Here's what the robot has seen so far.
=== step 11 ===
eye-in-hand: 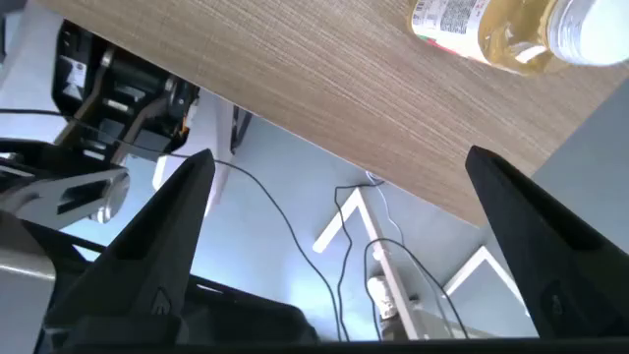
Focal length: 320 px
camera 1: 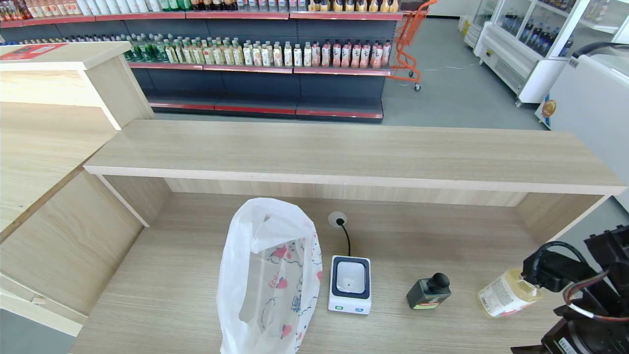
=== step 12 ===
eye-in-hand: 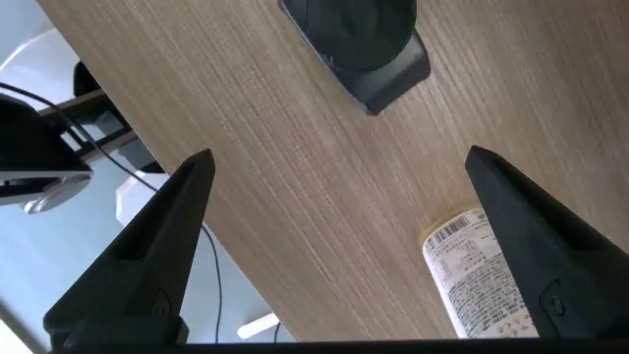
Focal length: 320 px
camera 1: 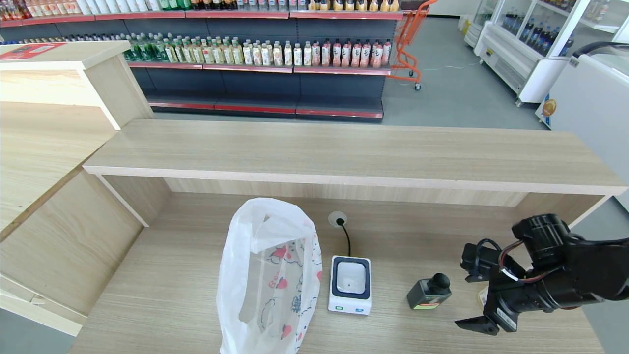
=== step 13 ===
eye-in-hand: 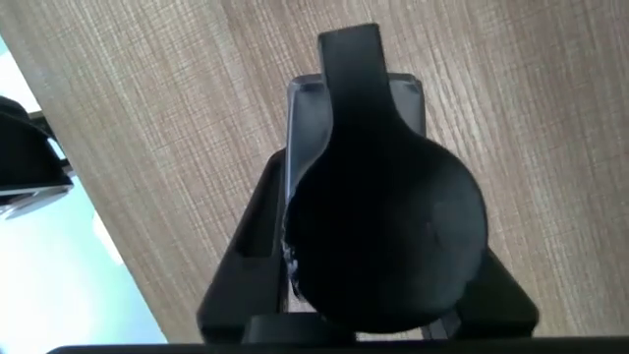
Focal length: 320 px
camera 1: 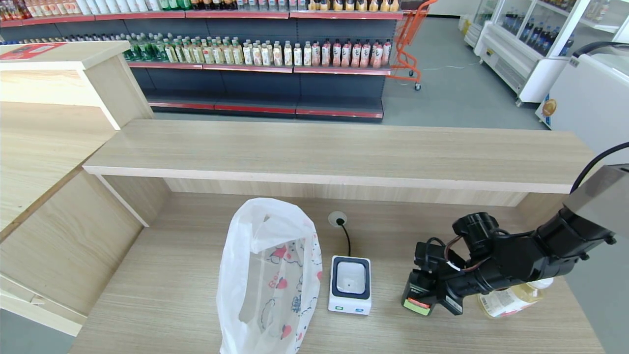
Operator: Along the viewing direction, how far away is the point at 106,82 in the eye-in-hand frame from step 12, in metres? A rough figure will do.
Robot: Roughly 0.2 meters
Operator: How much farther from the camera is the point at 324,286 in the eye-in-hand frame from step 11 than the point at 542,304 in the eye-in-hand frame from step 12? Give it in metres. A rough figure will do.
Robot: 1.4 meters
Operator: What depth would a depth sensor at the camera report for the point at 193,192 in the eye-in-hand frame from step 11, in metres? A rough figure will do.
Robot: Roughly 0.1 meters
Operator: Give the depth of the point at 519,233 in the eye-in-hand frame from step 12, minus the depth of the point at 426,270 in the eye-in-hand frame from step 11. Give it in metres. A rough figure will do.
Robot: -1.4 meters
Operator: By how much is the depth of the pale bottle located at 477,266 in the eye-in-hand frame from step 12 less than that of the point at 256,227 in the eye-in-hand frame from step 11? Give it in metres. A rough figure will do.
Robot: 1.1 meters
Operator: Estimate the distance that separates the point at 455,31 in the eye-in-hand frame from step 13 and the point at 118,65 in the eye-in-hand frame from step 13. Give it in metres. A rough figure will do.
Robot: Roughly 0.2 meters
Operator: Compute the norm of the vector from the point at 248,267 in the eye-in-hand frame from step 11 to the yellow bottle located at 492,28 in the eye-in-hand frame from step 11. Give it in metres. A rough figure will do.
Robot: Roughly 1.4 meters
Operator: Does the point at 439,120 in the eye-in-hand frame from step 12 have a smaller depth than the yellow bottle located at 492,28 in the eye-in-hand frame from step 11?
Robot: No
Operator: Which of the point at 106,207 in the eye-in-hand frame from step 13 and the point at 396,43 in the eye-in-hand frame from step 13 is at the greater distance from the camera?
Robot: The point at 106,207 in the eye-in-hand frame from step 13
